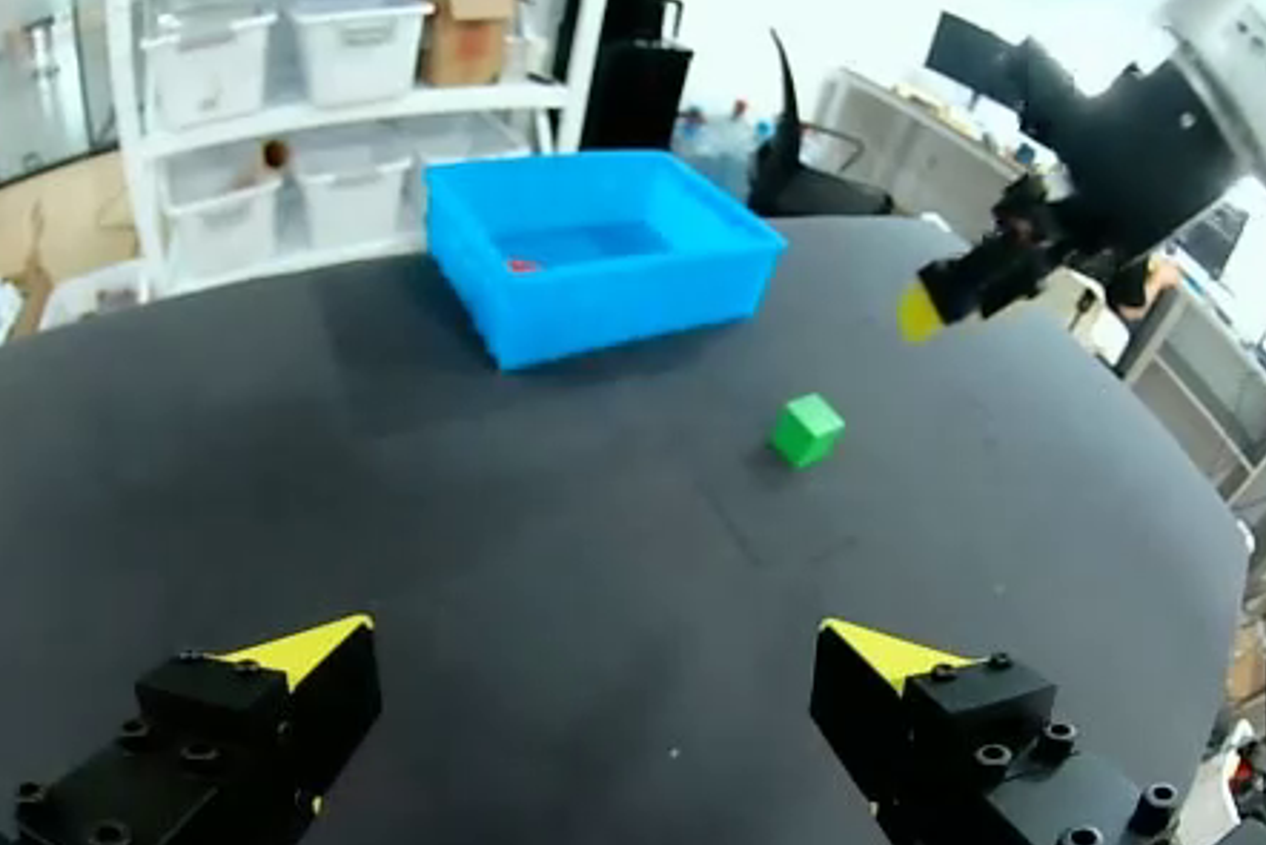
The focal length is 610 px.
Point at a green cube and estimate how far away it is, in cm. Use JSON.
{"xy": [806, 431], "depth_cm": 34.8}
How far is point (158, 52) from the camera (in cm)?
83.6
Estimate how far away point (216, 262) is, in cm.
129.0
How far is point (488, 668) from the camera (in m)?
0.24
